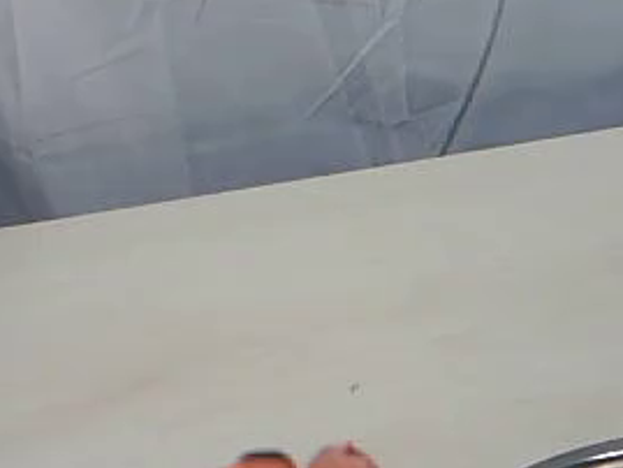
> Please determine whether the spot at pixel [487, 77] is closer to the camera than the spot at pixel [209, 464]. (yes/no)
No.
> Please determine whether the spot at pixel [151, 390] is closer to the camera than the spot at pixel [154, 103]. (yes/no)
Yes.
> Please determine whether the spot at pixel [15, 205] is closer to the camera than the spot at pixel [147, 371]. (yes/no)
No.
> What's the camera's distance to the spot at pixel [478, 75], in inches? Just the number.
31.5
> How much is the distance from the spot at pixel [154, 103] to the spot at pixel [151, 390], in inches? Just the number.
11.8
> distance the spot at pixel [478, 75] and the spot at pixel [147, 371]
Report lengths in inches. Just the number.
14.3
